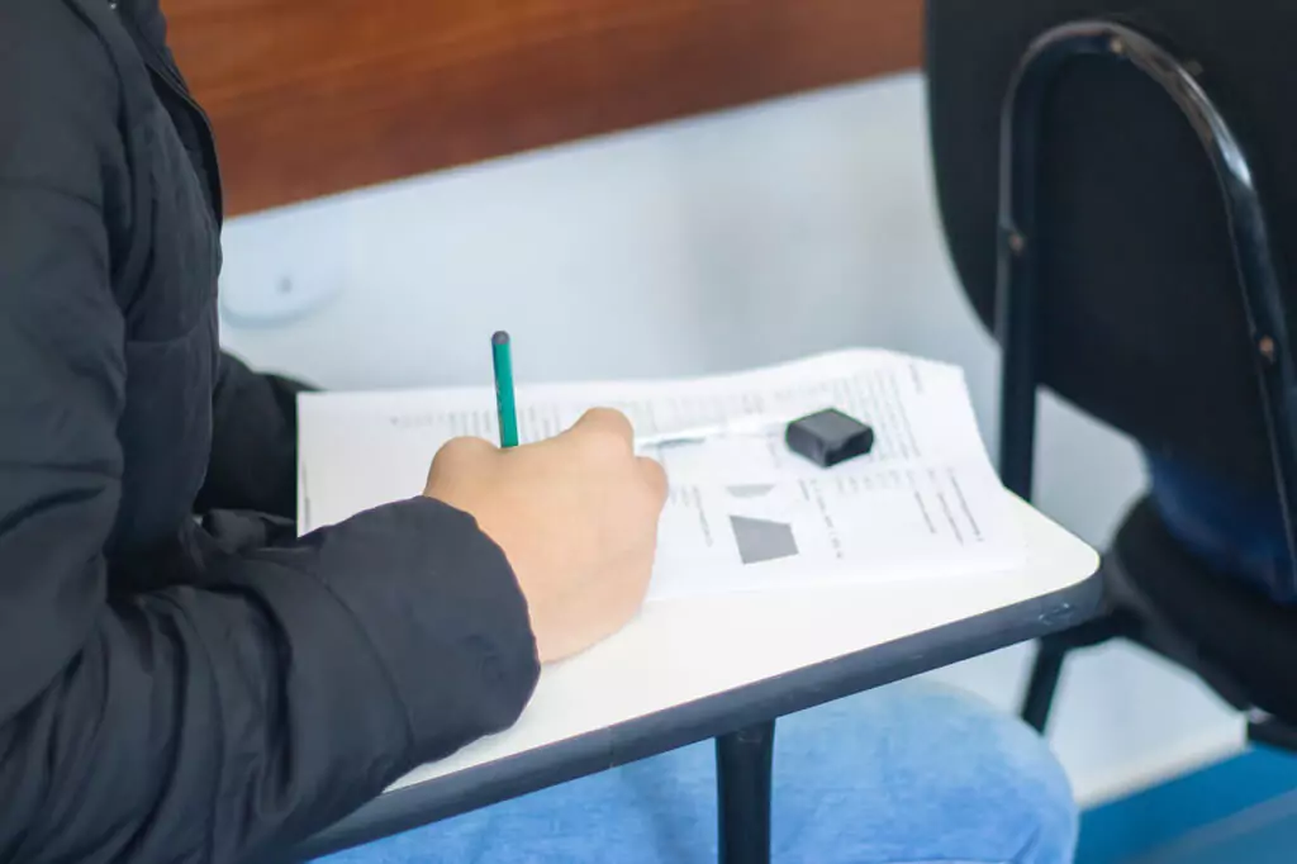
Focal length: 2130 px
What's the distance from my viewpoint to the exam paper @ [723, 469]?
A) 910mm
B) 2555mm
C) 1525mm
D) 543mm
A)
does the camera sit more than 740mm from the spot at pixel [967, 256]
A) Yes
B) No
A)
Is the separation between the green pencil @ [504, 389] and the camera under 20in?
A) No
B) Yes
A)
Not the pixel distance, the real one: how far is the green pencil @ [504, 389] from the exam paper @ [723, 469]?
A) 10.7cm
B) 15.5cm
A)
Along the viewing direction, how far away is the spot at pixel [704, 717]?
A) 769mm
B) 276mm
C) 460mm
A)
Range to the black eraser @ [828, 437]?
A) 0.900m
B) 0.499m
A)
